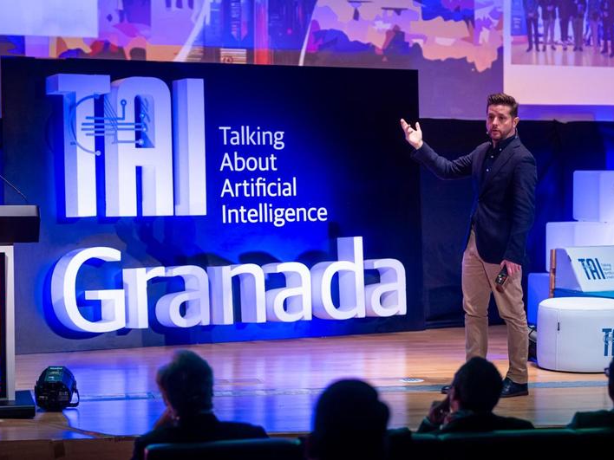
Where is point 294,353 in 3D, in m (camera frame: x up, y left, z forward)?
(-0.87, 0.09, 13.23)

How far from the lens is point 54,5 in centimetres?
1373

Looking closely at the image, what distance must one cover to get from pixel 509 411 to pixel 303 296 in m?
5.25

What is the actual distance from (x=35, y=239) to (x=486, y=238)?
95.4 inches

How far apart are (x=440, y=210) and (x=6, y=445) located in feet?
26.6

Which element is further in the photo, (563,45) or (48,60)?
(563,45)

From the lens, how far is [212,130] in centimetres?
1424

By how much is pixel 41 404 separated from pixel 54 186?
4.33 m

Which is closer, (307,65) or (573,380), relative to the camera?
(573,380)

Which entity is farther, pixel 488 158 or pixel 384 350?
pixel 384 350

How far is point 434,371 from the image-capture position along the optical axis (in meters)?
11.5

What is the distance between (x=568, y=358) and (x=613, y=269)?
2107 mm

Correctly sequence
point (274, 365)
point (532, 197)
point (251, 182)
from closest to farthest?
point (532, 197)
point (274, 365)
point (251, 182)

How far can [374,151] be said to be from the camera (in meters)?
15.1

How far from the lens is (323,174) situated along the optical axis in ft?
48.6

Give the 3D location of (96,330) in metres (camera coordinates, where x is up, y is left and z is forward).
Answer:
(-0.71, 1.49, 13.33)

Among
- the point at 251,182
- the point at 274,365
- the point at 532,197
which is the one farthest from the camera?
the point at 251,182

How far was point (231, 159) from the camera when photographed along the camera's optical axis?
14.3 meters

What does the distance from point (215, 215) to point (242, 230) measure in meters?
0.27

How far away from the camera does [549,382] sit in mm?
10734

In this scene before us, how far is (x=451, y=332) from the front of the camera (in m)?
15.1

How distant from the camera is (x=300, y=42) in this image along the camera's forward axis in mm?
14958

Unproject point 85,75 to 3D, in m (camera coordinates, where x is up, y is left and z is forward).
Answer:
(1.10, 1.58, 13.38)
